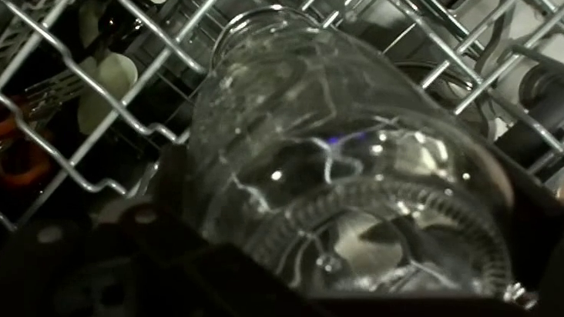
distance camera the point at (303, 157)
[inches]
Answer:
5.0 in.
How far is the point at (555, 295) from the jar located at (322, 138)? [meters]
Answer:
0.054 m.
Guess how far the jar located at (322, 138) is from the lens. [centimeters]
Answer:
12.9 cm.
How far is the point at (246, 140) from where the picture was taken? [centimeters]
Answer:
13.8 cm.
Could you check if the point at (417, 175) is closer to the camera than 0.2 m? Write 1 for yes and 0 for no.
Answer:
1
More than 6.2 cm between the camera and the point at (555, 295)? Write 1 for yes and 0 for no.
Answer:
1
